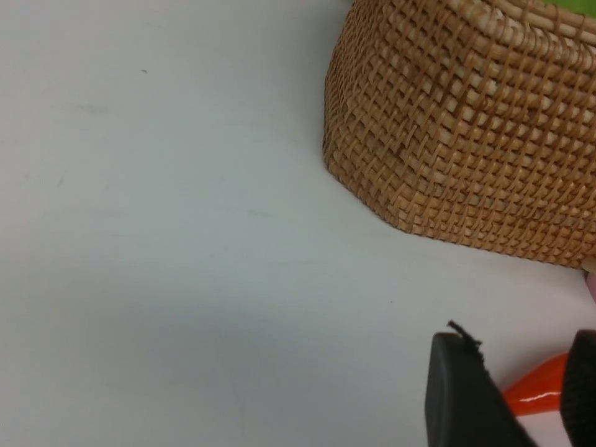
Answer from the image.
- From where this photo was taken, how far away is pixel (x=493, y=306)? No need to be exact. Use a full sentence.
- Pixel (x=493, y=306) appears at a camera distance of 29cm.
- Pixel (x=0, y=212) is less than 12cm from camera, true?
- no
- Depth of pixel (x=475, y=398) from the viewer? No need to be exact. Use a full sentence.
- The image puts pixel (x=475, y=398) at a depth of 9cm.
- Under 70cm from the camera, pixel (x=280, y=173)?
- yes
- Distance from camera to pixel (x=410, y=230) minus distance to pixel (x=73, y=341): what is it? No need to be exact. Use a full sentence.
- The extra depth of pixel (x=410, y=230) over pixel (x=73, y=341) is 10cm.
